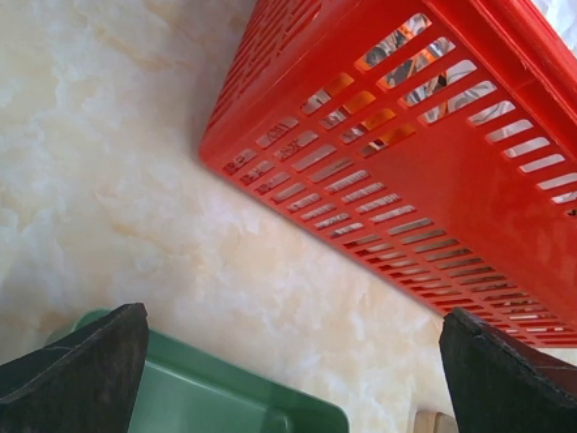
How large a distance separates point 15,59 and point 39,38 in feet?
0.08

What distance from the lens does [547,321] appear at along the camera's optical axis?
0.43 meters

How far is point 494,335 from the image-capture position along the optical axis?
0.377 feet

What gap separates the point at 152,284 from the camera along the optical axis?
0.33m

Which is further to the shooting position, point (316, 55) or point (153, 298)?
point (153, 298)

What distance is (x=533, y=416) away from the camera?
8.8 centimetres

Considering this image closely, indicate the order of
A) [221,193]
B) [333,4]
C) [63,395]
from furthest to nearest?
[221,193] > [333,4] > [63,395]

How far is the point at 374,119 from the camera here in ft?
0.91

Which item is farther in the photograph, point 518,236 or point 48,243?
point 518,236

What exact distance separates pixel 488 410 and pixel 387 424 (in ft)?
1.10

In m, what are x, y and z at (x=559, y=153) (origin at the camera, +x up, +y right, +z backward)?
(0.030, 0.129, -0.244)

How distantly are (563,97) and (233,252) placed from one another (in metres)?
0.23

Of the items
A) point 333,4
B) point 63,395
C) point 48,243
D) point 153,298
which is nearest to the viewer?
point 63,395

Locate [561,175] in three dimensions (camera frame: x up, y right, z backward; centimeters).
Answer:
(2.1, 14.1, -26.4)

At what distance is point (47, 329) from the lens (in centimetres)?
27.8

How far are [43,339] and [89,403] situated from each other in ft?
0.64

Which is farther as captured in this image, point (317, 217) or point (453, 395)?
point (317, 217)

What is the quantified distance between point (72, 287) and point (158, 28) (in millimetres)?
209

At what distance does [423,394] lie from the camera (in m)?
0.45

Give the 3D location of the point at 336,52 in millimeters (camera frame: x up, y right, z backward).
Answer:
(75, 22, -241)

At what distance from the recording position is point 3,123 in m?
0.30

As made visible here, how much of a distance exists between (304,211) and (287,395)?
136mm

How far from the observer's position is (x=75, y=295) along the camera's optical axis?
0.29 metres
